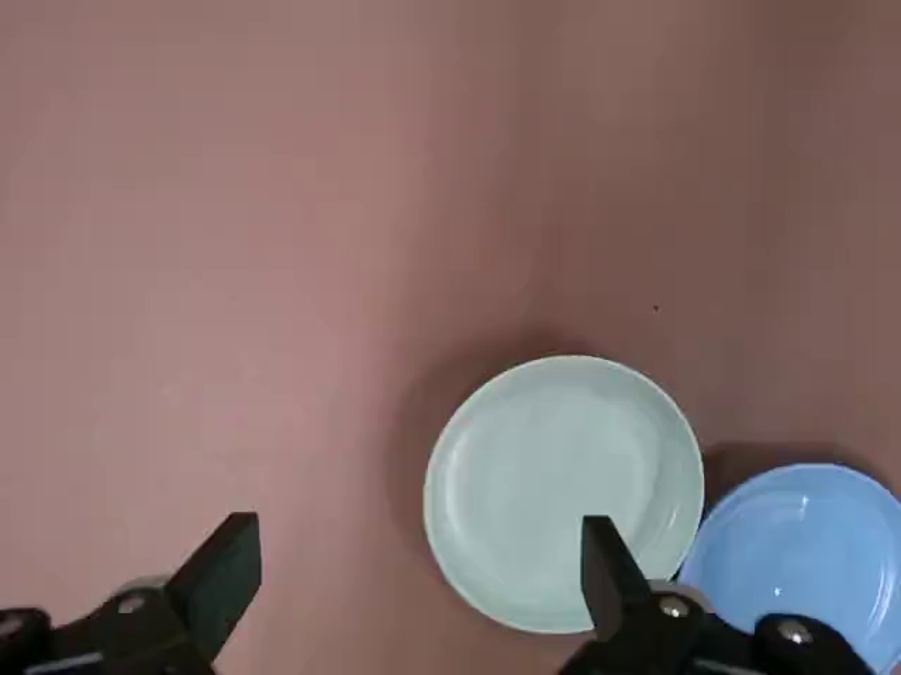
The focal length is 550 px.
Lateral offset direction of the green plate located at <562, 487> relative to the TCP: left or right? Right.
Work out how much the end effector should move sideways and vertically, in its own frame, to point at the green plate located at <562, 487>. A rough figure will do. 0.08 metres to the right and 0.08 metres down.
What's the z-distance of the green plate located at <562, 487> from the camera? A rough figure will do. Roughly 0.39 metres.
